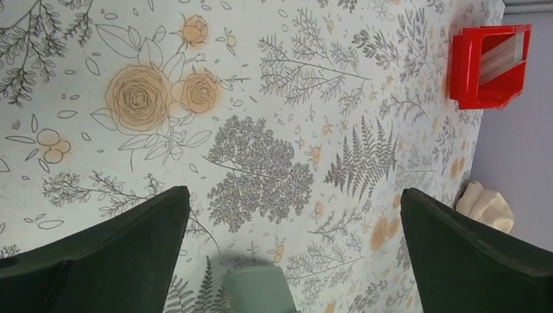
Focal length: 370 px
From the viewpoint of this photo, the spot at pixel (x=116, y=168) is 22 cm away.
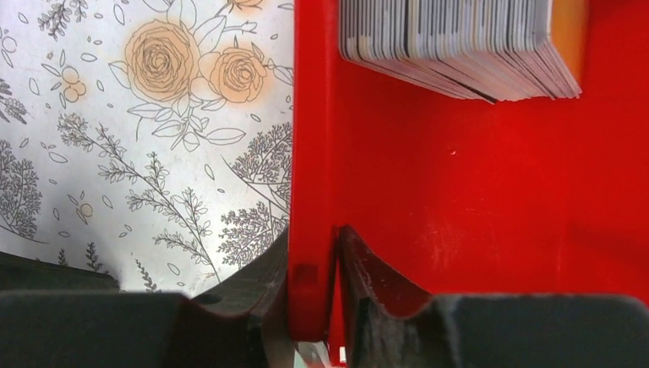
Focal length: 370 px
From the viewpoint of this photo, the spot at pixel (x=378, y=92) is 17 cm away.
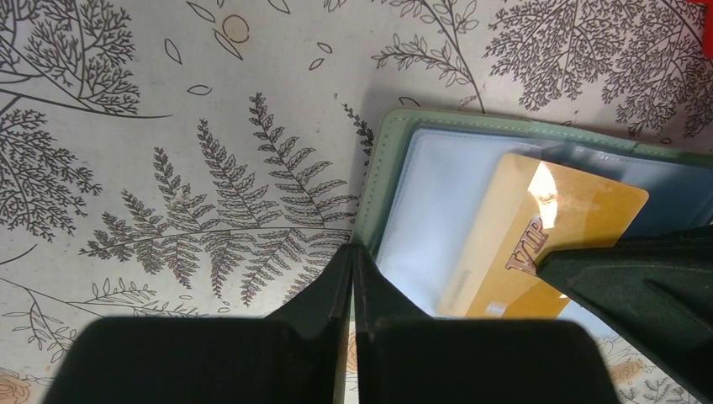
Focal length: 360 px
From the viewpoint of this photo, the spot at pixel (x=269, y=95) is 11 cm away.
